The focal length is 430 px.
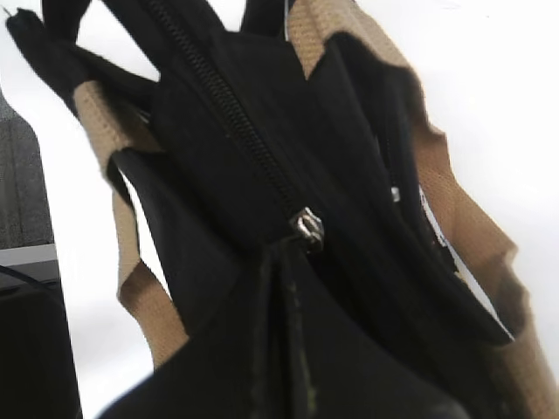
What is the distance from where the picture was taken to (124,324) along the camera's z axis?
1.017 feet

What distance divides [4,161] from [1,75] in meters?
0.98

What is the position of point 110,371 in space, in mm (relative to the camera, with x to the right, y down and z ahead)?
(-121, 125, 305)

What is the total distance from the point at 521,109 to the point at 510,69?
0.03 metres

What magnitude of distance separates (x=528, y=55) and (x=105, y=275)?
1.148ft

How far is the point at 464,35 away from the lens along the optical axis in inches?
12.82

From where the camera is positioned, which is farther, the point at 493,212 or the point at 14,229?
the point at 14,229

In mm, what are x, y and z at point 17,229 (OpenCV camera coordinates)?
(-711, 95, 1163)

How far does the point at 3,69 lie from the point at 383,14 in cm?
32.5

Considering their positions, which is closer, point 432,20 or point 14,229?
point 432,20

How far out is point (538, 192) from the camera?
291 mm

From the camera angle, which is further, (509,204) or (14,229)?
(14,229)

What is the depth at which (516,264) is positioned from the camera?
0.28 metres

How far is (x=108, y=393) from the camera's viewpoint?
0.986ft

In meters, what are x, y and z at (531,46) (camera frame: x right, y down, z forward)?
(0.182, -0.108, 0.315)

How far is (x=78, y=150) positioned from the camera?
0.35m

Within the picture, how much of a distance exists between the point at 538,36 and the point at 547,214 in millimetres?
133

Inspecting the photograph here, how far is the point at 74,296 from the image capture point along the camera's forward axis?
31.8cm

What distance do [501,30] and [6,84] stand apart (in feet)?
1.33

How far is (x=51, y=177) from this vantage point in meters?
0.34

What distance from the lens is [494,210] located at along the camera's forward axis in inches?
11.48
